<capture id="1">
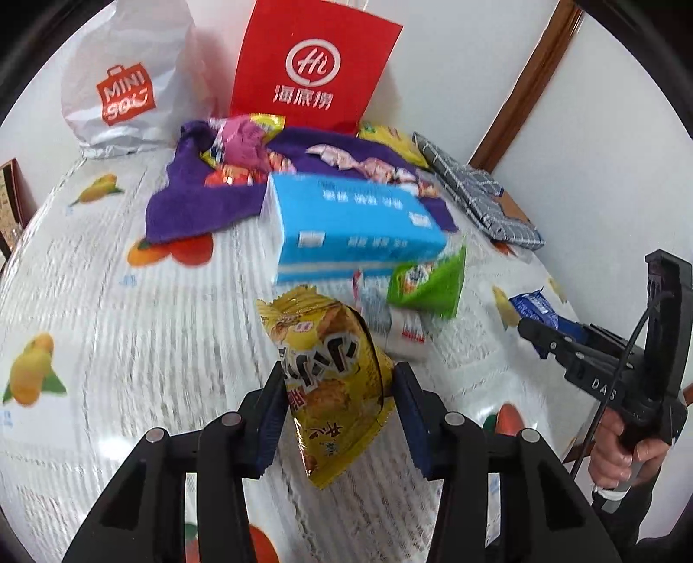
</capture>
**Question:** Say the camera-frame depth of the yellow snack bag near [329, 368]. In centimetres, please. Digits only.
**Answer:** 9.3

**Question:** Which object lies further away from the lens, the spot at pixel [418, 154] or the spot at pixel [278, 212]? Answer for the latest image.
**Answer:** spot at pixel [418, 154]

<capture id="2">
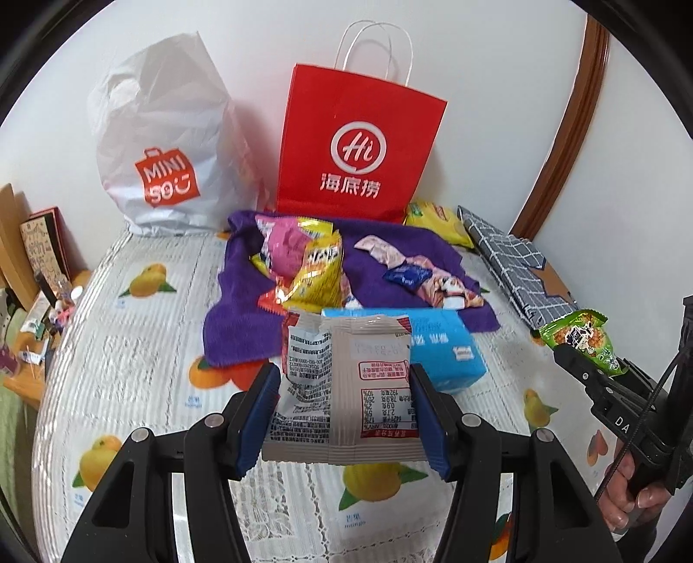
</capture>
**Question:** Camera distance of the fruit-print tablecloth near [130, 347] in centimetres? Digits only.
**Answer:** 21.6

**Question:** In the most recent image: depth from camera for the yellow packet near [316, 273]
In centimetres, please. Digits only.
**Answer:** 25.8

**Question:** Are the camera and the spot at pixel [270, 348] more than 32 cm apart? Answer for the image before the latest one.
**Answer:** No

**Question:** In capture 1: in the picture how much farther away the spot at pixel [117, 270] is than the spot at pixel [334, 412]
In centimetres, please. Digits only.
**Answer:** 6.9

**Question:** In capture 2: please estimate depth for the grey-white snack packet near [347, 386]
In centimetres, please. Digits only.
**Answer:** 10.3

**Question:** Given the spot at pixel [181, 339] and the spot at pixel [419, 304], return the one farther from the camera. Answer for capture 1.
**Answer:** spot at pixel [419, 304]

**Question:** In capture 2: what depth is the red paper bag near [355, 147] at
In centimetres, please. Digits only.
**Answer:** 34.7

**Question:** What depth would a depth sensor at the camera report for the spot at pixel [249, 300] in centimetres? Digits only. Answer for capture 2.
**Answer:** 26.3

